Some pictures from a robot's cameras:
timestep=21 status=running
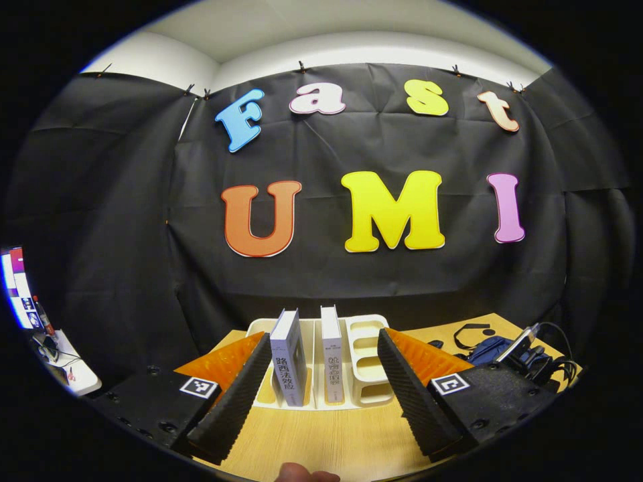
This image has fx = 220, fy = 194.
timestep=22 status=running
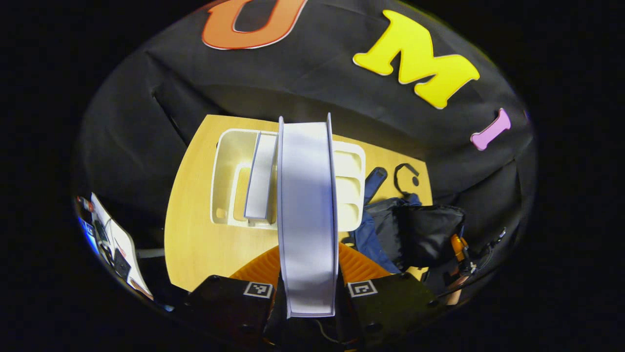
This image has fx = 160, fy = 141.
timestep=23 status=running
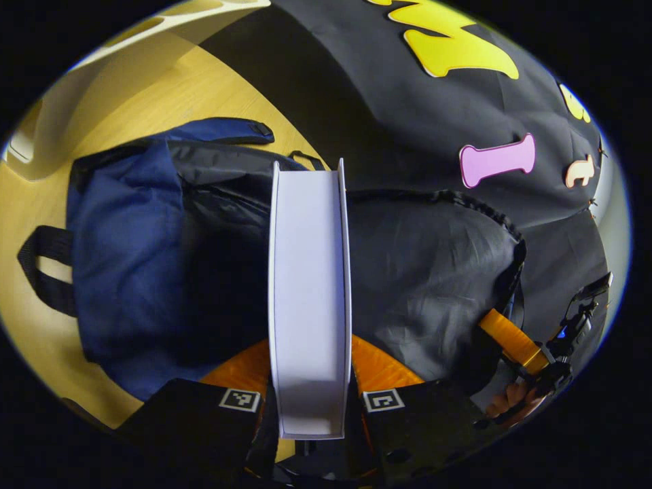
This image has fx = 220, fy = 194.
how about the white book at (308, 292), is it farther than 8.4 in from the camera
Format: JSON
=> {"result": false}
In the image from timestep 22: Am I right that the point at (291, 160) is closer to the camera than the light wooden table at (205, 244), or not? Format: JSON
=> {"result": true}
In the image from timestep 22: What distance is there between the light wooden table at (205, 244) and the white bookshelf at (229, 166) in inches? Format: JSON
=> {"result_in": 10.5}
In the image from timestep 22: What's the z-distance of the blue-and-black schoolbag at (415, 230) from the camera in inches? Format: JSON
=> {"result_in": 16.1}
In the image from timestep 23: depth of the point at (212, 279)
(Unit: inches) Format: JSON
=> {"result_in": 6.2}
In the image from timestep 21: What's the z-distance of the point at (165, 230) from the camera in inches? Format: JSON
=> {"result_in": 25.4}
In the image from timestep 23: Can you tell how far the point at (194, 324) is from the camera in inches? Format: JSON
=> {"result_in": 5.3}
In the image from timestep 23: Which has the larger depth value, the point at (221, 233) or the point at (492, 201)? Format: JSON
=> {"result": "point at (492, 201)"}
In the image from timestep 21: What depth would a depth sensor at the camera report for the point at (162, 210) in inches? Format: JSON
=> {"result_in": 24.9}
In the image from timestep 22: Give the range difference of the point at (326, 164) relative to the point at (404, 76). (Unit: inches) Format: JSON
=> {"result_in": -5.9}
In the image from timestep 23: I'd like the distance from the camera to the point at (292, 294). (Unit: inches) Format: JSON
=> {"result_in": 4.0}
